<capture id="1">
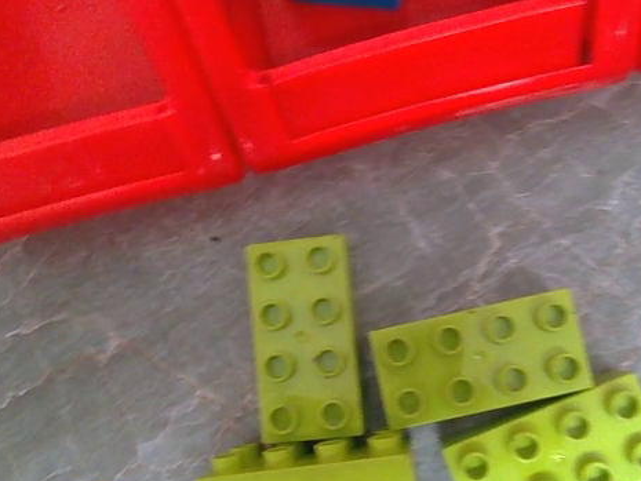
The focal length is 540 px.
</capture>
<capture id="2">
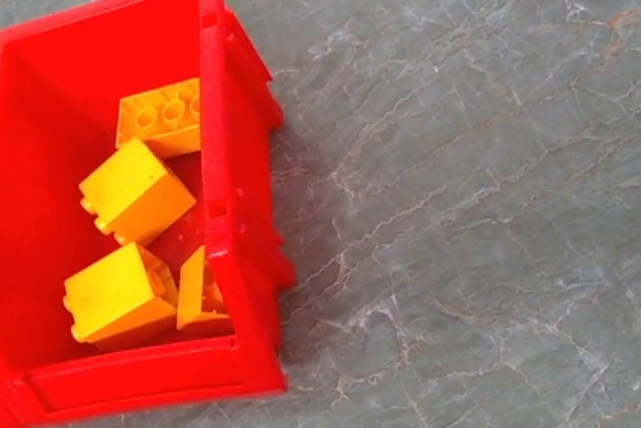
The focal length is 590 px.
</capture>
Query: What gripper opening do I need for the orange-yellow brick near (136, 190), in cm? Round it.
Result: 4
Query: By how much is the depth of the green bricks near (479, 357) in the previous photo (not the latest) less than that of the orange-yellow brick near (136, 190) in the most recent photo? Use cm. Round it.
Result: 11
